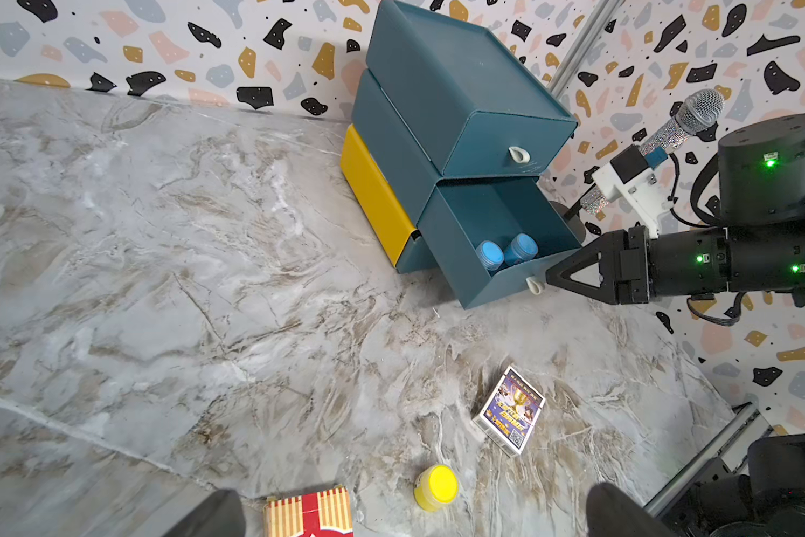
The straight-line distance between the gripper tips and the teal drawer at pixel (x=475, y=106) is 32.9 cm.
